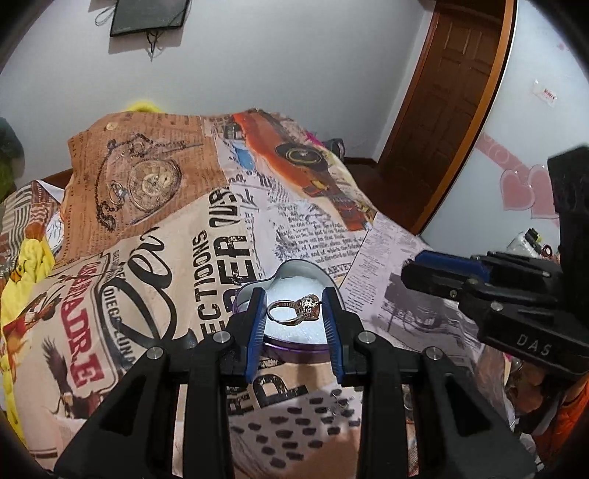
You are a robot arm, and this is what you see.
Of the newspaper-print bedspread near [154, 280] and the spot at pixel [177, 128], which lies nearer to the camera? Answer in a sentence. The newspaper-print bedspread near [154, 280] is nearer the lens.
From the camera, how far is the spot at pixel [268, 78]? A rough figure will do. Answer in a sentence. The depth is 116 centimetres.
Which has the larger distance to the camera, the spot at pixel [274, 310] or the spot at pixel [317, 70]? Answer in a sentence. The spot at pixel [317, 70] lies farther out.
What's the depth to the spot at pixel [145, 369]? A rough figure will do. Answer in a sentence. I'd estimate 5 centimetres.
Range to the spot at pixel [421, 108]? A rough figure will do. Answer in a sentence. The camera is 154 centimetres from the spot at pixel [421, 108].
